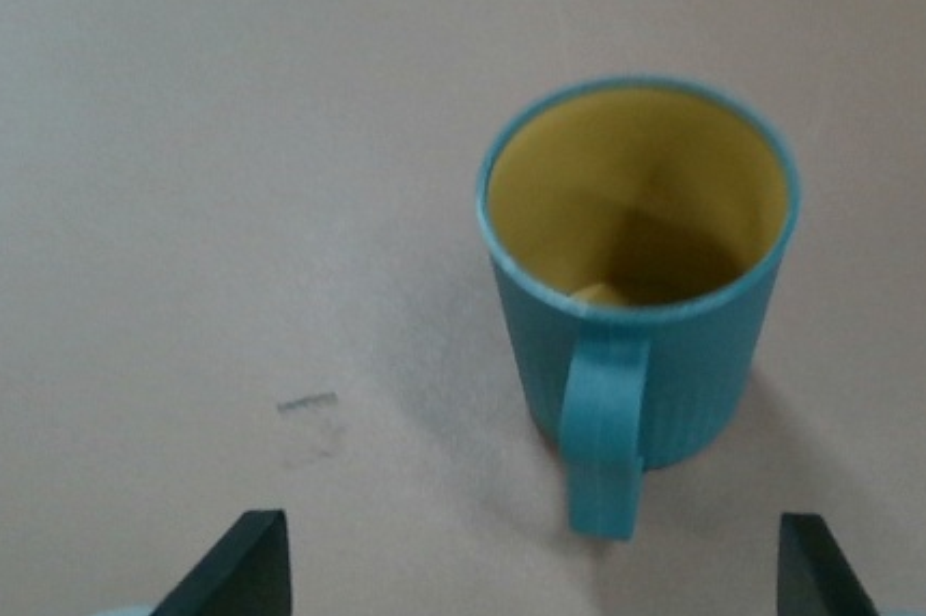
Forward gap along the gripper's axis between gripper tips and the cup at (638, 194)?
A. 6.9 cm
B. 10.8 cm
B.
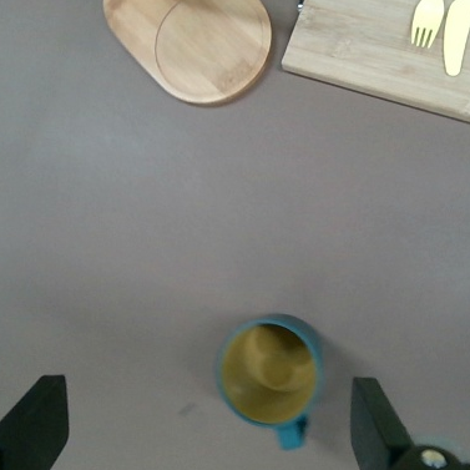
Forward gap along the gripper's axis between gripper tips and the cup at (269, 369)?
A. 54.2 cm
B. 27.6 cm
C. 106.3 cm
B.
